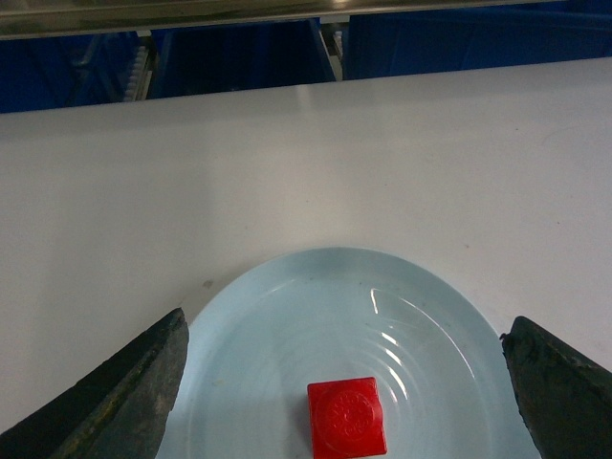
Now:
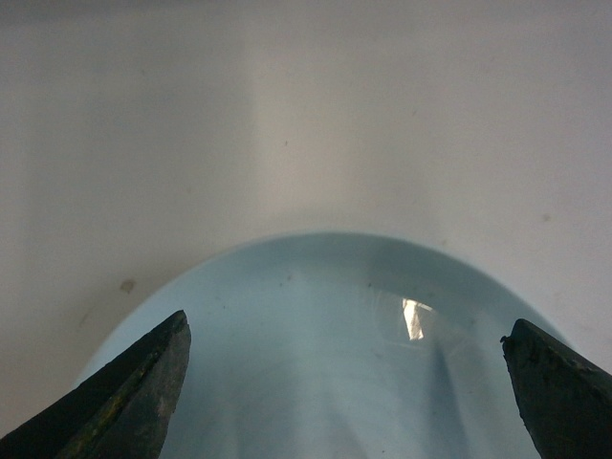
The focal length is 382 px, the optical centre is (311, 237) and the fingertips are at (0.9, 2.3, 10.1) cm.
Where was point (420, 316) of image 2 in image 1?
[391, 301]
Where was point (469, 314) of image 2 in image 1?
[421, 300]
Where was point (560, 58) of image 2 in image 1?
[473, 156]
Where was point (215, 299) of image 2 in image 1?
[264, 291]
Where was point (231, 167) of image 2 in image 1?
[272, 215]
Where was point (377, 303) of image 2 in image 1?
[365, 294]
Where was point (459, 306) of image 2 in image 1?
[415, 295]
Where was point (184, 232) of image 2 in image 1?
[243, 253]
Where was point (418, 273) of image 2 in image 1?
[389, 275]
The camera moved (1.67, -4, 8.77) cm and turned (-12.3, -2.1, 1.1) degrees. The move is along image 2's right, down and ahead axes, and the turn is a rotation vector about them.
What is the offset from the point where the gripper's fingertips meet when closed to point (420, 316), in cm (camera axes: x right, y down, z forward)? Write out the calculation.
Match in image 1: (391, 301)
Lens distortion: small
Without the rotation = (391, 301) rotated by (12.3, 2.1, -1.1) degrees = (405, 217)
Shift in y = 217 - 316 = -99 px
Pixels from centre = 217 - 237 = -20 px
Depth = (focal length * move down - pixels from centre * move ahead) / shift = (382 * (-4) - (-20) * 8.77) / (-99) = (-1528 - (-175.4)) / (-99) = -1352.6 / (-99) = 13.7 cm
Right of the camera = (x - centre x) * depth / focal length = (420 - 311) * 13.7 / 382 = 3.9 cm
Down from the camera = (y - centre y) * depth / focal length = (316 - 237) * 13.7 / 382 = 2.8 cm
Offset = (right, down, depth) - fingertips = (3.9, 2.8, 13.7) - (0.9, 2.3, 10.1) = (3.0, 0.5, 3.6) cm
If I closed now, would that point be between the fingertips? no
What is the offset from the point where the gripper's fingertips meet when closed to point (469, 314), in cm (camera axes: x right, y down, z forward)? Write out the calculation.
Match in image 1: (421, 300)
Lens distortion: small
Without the rotation = (421, 300) rotated by (12.3, 2.1, -1.1) degrees = (435, 215)
Shift in y = 215 - 314 = -99 px
Pixels from centre = 215 - 237 = -22 px
Depth = (focal length * move down - pixels from centre * move ahead) / shift = (382 * (-4) - (-22) * 8.77) / (-99) = (-1528 - (-192.94)) / (-99) = -1335.06 / (-99) = 13.5 cm
Right of the camera = (x - centre x) * depth / focal length = (469 - 311) * 13.5 / 382 = 5.6 cm
Down from the camera = (y - centre y) * depth / focal length = (314 - 237) * 13.5 / 382 = 2.7 cm
Offset = (right, down, depth) - fingertips = (5.6, 2.7, 13.5) - (0.9, 2.3, 10.1) = (4.7, 0.4, 3.4) cm
If I closed now, would that point be between the fingertips? no
